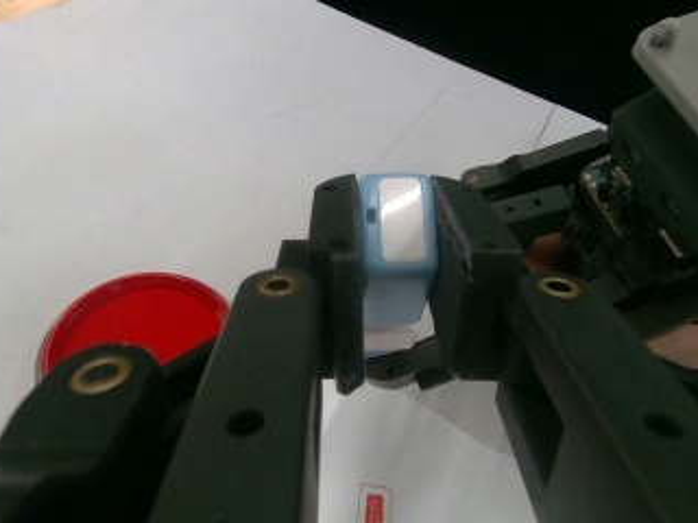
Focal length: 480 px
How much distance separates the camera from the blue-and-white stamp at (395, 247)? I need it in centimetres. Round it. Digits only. 10
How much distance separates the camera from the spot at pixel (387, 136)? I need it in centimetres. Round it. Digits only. 35
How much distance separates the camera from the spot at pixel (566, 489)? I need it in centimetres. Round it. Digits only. 6
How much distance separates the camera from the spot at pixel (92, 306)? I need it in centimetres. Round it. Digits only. 20
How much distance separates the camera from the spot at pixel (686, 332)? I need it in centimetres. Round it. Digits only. 17
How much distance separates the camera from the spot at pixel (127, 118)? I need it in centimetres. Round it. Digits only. 31
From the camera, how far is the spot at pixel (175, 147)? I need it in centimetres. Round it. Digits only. 30
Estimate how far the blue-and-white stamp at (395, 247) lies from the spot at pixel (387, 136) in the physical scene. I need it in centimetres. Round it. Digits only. 27
